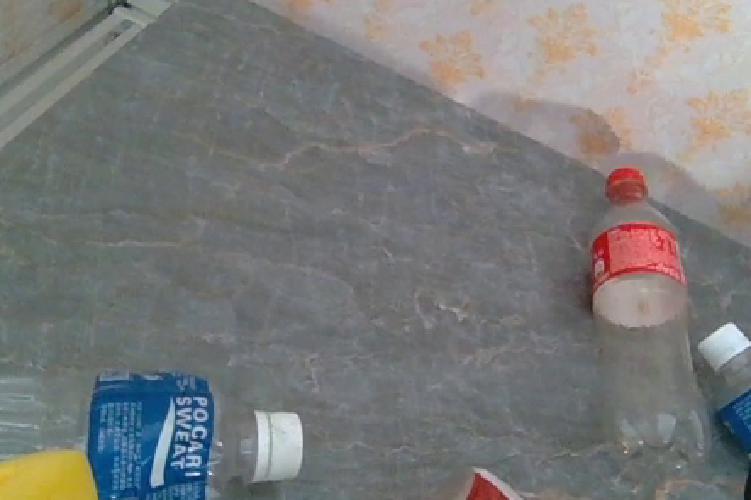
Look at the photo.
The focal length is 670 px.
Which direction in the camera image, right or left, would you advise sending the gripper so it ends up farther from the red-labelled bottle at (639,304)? left
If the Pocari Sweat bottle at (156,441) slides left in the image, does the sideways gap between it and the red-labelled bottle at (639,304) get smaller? no
